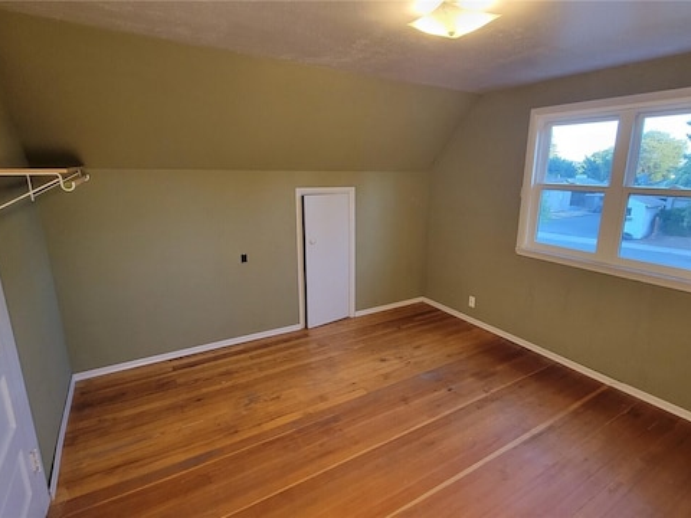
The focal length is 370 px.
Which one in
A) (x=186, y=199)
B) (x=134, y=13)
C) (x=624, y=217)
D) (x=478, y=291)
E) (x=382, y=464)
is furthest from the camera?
(x=478, y=291)

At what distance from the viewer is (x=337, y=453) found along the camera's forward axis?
2230 mm

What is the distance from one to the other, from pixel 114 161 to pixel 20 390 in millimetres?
1741

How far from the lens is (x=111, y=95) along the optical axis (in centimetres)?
243

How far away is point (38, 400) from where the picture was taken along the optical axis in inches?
82.2

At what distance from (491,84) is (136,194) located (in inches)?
118

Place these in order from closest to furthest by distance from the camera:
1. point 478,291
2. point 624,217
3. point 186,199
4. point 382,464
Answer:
point 382,464, point 624,217, point 186,199, point 478,291

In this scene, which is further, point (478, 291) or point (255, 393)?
point (478, 291)

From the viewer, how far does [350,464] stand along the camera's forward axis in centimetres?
215

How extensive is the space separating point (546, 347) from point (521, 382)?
576mm

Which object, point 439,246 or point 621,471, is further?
point 439,246

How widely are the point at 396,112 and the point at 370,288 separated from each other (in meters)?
1.96

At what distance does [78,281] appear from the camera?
118 inches

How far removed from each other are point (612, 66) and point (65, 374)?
14.6 ft

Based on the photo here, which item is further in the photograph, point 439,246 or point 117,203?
point 439,246

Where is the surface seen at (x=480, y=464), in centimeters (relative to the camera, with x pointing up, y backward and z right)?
(-118, -209, 78)

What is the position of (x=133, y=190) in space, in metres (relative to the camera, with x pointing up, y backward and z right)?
(0.53, -3.02, -1.62)

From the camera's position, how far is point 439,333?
150 inches

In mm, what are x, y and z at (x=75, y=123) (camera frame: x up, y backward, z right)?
(873, -2550, -1714)

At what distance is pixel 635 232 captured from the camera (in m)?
2.55

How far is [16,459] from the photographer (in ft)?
5.35

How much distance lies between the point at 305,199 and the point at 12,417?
8.57 ft

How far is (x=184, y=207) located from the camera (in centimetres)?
322
